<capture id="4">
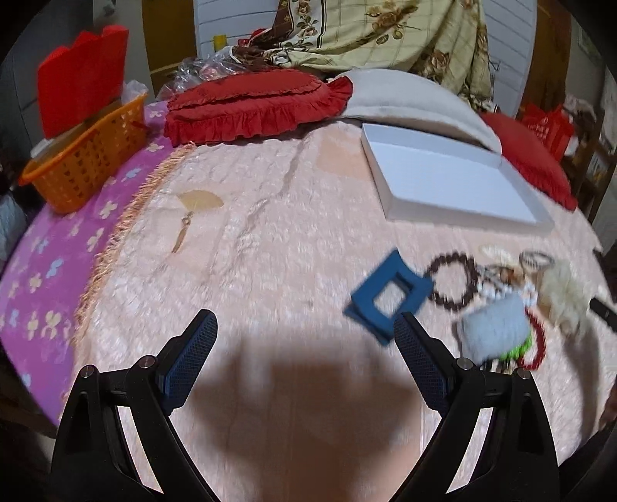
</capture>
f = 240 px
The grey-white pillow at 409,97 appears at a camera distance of 37.8 centimeters.
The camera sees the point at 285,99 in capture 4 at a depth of 34.0 centimeters.
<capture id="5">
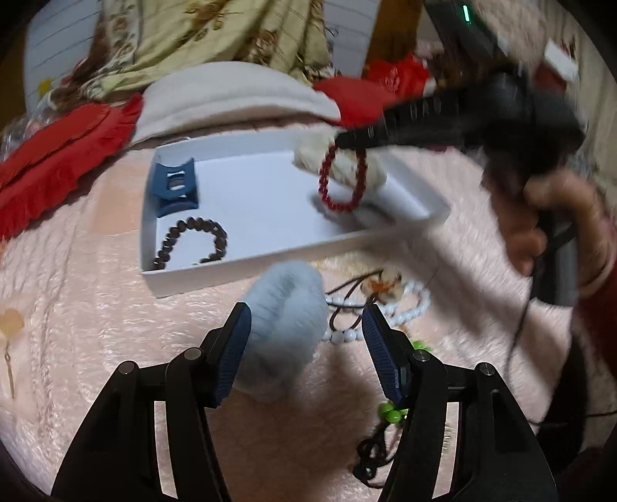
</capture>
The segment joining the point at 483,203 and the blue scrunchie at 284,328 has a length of 47.4 centimeters.
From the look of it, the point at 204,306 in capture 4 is 18.4 centimeters from the camera.
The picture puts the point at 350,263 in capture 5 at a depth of 21.4 centimeters.
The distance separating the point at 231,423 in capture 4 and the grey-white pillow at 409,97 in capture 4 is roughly 56.9 centimeters.
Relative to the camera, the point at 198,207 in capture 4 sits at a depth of 26.2 centimeters.
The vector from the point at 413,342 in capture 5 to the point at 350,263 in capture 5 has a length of 9.1 centimeters.
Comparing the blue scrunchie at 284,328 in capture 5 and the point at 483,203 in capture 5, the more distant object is the point at 483,203 in capture 5.
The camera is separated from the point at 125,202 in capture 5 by 21.6 centimeters.
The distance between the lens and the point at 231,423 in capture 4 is 12.7 centimeters.
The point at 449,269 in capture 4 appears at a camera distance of 21.2 centimeters.
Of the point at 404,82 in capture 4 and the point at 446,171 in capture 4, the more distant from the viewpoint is the point at 404,82 in capture 4.
